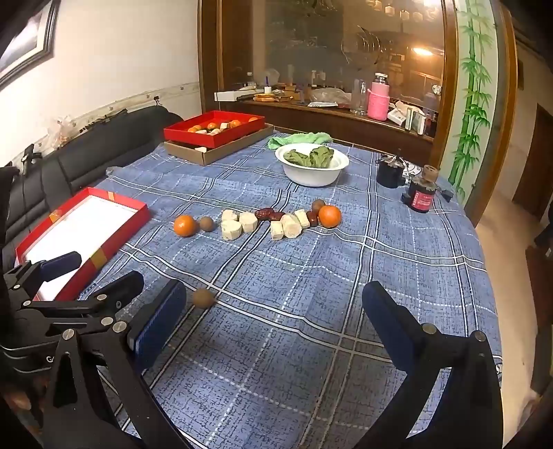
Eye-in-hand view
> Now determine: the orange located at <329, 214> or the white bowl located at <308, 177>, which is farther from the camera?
white bowl
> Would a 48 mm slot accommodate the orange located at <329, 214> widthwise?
Yes.
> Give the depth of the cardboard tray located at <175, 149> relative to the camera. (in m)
0.529
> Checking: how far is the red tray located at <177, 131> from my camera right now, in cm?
52.7
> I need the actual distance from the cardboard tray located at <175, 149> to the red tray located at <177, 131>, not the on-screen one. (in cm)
5.5
